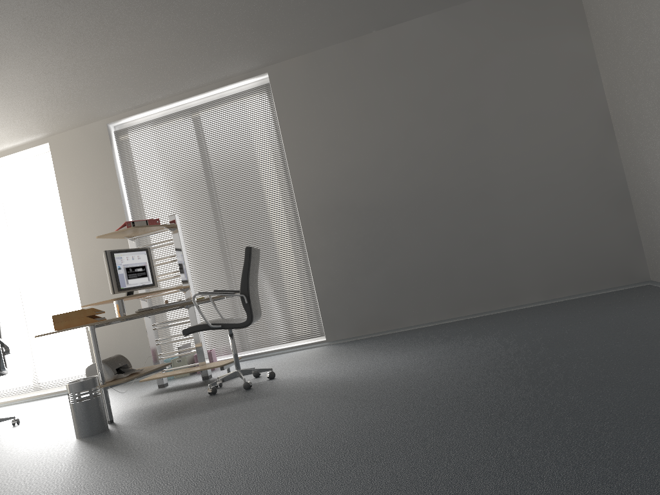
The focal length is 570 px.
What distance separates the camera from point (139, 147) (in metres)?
6.49

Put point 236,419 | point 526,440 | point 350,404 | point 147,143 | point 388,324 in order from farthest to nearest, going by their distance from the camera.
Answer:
point 147,143 → point 388,324 → point 236,419 → point 350,404 → point 526,440

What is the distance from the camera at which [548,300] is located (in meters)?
5.36

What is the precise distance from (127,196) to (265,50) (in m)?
2.35

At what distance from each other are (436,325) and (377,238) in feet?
3.38

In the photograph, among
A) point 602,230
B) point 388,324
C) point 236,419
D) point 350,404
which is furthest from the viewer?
point 388,324

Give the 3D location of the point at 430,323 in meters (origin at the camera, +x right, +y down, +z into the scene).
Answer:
(0.99, 0.75, 5.62)

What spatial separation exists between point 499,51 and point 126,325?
491 cm

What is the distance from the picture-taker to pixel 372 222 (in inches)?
227

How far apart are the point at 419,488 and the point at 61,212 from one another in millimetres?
6170

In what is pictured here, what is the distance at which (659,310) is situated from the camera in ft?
12.4

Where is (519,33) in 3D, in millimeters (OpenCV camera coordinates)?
(1791, -2029, 5412)

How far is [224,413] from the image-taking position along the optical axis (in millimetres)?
3566

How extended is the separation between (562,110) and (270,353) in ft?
12.3

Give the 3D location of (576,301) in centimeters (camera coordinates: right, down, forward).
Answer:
(219, 48, 509)

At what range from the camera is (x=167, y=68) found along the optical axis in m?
5.54

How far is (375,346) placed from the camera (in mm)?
5038

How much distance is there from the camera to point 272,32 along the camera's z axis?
5257 millimetres

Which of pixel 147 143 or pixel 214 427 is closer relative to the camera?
pixel 214 427

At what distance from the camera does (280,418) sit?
10.2ft

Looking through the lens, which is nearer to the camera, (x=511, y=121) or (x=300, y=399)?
(x=300, y=399)

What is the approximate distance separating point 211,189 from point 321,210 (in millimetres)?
1302

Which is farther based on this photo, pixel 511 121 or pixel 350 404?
pixel 511 121
